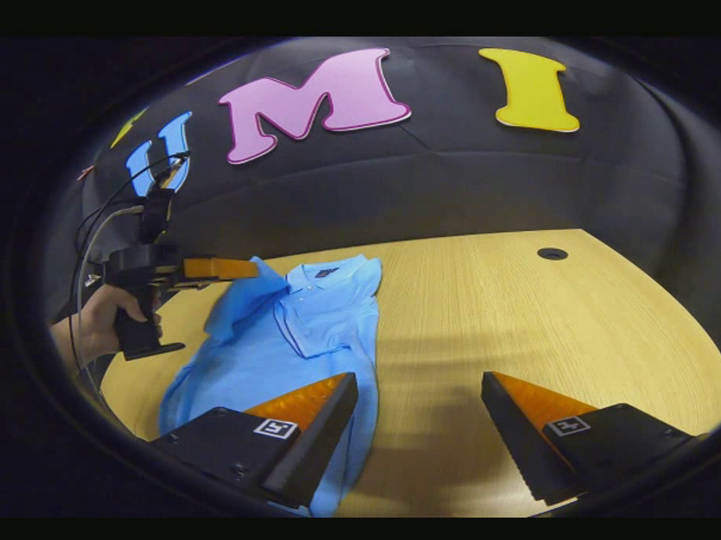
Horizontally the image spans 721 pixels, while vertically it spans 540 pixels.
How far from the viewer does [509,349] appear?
225 mm

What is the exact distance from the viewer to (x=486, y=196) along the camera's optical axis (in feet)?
1.476

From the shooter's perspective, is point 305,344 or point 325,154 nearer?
point 305,344

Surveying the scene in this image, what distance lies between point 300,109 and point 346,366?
0.492 meters

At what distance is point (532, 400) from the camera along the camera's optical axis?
0.084 m

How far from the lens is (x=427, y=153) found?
41.2 cm

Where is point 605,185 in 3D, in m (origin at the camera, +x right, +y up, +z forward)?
(0.545, 0.242, 0.338)

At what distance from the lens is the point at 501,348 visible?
231 millimetres

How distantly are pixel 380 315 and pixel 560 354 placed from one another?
240mm

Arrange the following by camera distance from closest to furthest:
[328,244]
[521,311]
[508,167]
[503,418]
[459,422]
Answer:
1. [503,418]
2. [459,422]
3. [521,311]
4. [508,167]
5. [328,244]

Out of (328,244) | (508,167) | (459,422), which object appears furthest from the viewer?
(328,244)

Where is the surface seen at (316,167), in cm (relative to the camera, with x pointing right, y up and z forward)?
(-9.9, 23.4, 46.8)

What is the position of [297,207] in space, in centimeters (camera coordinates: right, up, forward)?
(-14.7, 16.0, 54.6)

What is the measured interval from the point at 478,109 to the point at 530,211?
0.927 ft

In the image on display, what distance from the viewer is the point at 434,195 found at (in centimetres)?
47.5

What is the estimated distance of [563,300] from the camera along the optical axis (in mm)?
258

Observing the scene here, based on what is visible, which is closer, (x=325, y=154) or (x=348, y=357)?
(x=348, y=357)

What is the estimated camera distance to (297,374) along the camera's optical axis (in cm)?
26.9

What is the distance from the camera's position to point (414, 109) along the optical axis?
0.355 meters

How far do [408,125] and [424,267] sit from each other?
302 mm

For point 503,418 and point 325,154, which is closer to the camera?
point 503,418

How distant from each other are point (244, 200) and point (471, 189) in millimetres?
518

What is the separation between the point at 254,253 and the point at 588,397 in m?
0.764
